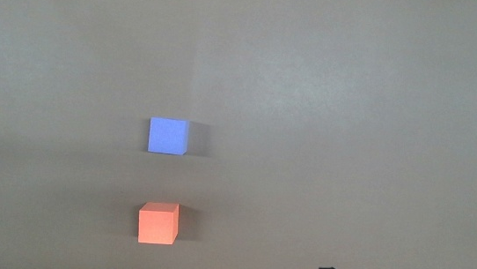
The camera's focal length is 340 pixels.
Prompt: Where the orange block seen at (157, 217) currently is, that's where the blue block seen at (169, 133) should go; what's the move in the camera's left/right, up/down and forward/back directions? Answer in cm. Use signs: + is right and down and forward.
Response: [-2.7, 15.0, 1.9]

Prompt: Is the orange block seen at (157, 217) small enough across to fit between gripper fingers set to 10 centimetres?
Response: yes

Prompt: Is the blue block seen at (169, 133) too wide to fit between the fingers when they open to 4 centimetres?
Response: yes

